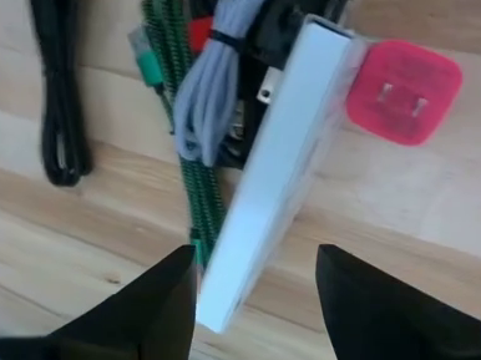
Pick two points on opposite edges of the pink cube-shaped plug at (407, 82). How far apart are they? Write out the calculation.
Actual size ≈ 3.4 cm
Opposite edges: (383, 137), (423, 47)
Size in the image = √((423 − 383)² + (137 − 47)²) = 98 px
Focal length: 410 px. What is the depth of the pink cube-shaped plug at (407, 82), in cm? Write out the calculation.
Distance = focal length × actual size / size in the image = 410 × 3.4 / 98 = 14.2 cm
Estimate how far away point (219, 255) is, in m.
0.147
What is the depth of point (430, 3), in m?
0.168
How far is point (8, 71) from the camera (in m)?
0.268
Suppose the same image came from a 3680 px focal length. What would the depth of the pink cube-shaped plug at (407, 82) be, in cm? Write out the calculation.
Distance = focal length × actual size / size in the image = 3680 × 3.4 / 98 = 127.7 cm
